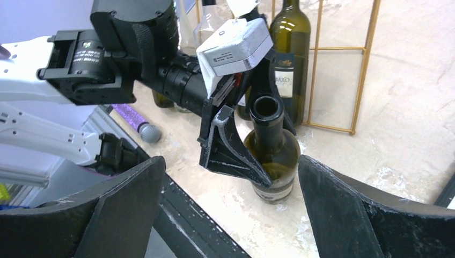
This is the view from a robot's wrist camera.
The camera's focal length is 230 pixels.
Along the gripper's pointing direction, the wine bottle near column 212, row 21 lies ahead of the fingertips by 408 mm.
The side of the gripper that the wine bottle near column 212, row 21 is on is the left.
